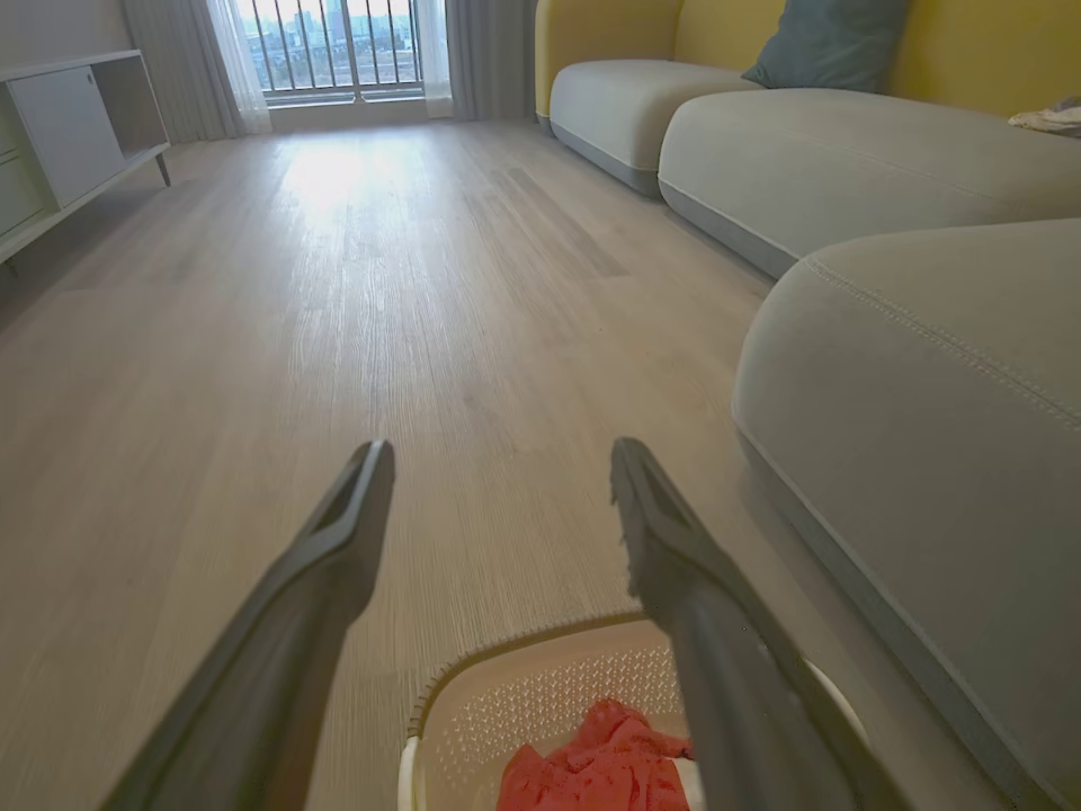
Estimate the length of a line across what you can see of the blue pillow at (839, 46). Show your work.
Physical size ≈ 38.6 cm
Opposite edges: (765, 46), (896, 46)
Size in the image = 896 - 765 = 131 px
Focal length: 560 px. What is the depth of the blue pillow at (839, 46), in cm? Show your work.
Distance = focal length · physical size / size in the image = 560 · 38.6 / 131 = 165.0 cm
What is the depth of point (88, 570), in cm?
69.7
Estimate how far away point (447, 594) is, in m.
0.648
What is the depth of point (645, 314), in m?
1.221
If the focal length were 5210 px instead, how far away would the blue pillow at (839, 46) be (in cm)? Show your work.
Distance = focal length · physical size / size in the image = 5210 · 38.6 / 131 = 1535.2 cm
